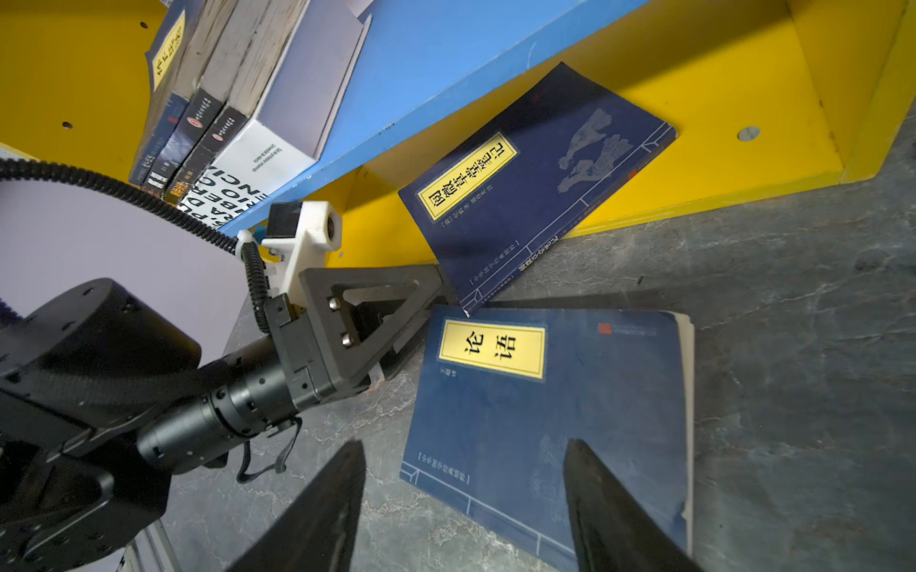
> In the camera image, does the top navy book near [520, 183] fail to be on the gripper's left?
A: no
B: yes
B
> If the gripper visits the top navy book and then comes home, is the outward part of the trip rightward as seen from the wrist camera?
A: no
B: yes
B
